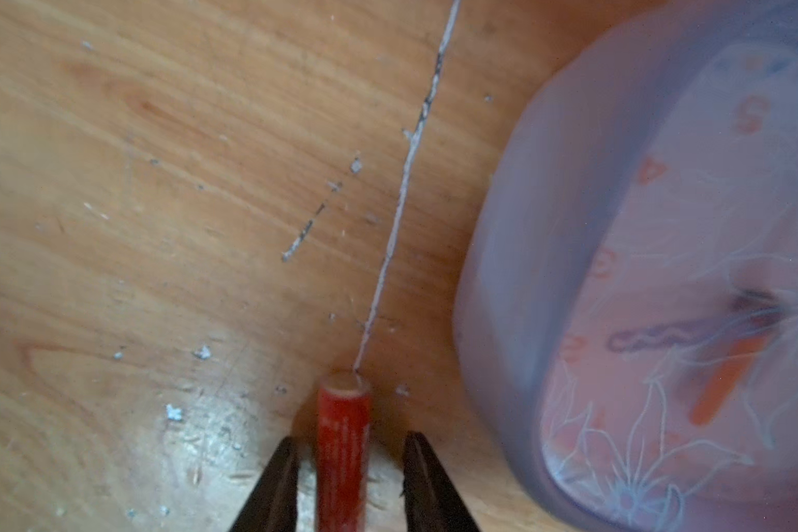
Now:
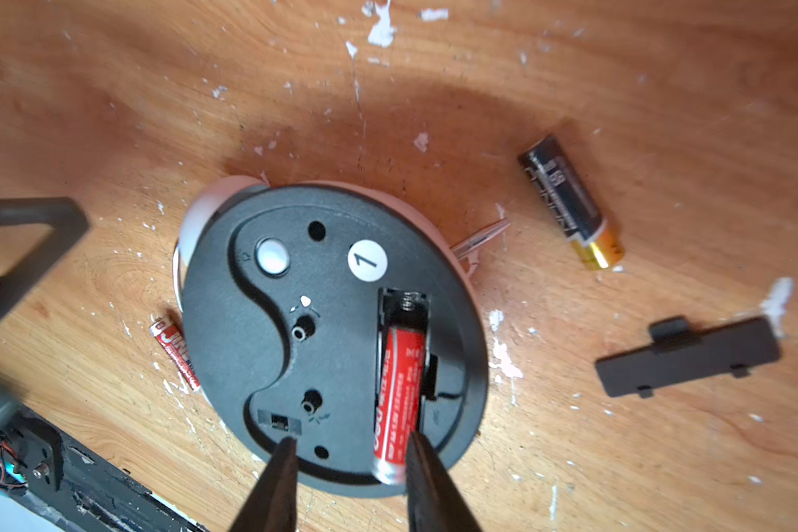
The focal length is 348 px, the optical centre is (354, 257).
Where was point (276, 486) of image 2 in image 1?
on the gripper
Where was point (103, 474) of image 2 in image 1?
out of view
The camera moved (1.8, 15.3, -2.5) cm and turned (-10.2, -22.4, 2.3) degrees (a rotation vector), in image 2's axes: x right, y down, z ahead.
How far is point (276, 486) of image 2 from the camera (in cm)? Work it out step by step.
Same point in image 1: it moves with the camera, so can't triangulate
Estimated depth ≈ 7.5 cm
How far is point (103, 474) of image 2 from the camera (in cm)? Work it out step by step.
Same point in image 1: out of view, so can't triangulate
Estimated depth ≈ 31.2 cm
